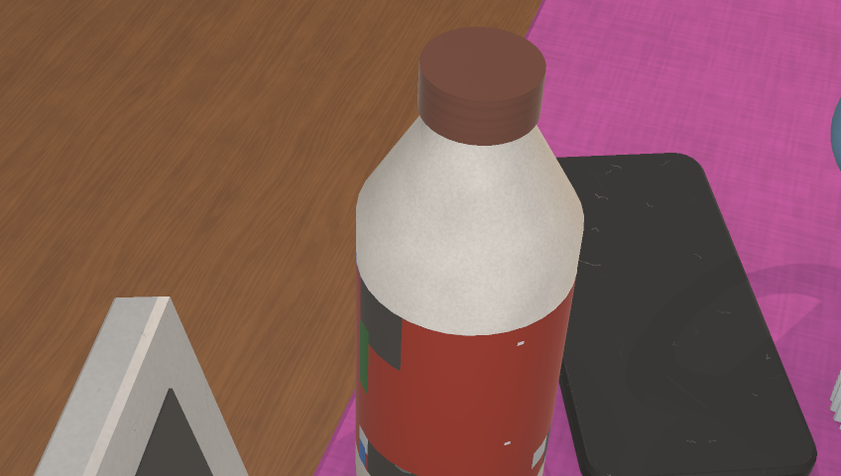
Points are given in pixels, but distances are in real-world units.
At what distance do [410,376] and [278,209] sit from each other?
1.228 meters

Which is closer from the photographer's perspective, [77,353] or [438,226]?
[438,226]

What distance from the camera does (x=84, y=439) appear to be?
153 mm

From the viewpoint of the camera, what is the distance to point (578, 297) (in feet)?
1.495

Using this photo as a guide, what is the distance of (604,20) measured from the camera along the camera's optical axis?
0.598m

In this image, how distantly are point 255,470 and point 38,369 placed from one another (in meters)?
0.270

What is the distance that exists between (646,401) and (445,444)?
0.093 meters

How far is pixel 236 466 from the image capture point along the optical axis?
0.628ft

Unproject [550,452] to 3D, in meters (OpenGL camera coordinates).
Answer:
(0.042, -0.069, -0.416)

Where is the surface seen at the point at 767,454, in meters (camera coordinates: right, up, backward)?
(0.109, -0.068, -0.408)

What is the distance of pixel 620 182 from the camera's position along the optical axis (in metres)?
0.502

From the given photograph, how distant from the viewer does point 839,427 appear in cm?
42.8

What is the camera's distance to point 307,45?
1807 millimetres

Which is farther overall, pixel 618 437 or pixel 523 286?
pixel 618 437

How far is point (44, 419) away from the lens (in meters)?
1.314

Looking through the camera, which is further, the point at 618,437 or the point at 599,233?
the point at 599,233

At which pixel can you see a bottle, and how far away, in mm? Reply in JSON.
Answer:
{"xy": [464, 271], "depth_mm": 315}

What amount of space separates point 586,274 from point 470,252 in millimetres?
159
